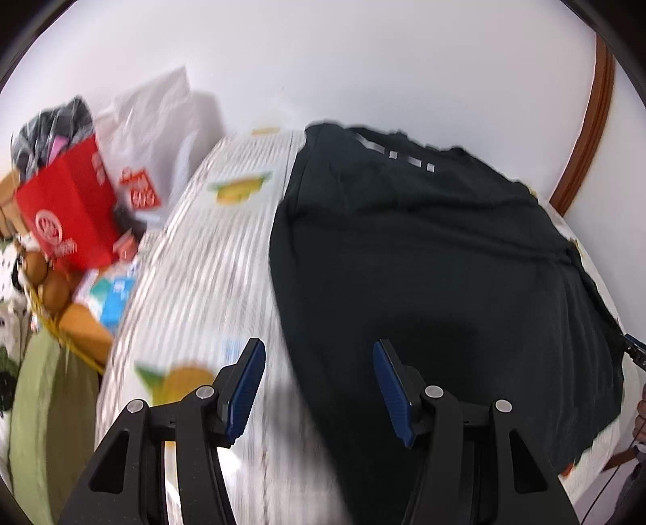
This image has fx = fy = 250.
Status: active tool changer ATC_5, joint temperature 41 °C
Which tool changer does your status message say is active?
ATC_5
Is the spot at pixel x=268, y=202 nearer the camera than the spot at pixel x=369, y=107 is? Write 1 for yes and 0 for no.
1
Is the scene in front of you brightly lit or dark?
Brightly lit
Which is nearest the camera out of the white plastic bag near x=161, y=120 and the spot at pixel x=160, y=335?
the spot at pixel x=160, y=335
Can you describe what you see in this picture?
A black garment is spread out on a table with a striped, fruit-patterned cover, with two gripper jaws in front of it and bags and other items piled at the left.
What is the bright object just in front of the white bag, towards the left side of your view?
A red bag
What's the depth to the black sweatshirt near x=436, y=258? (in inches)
8.9 inches
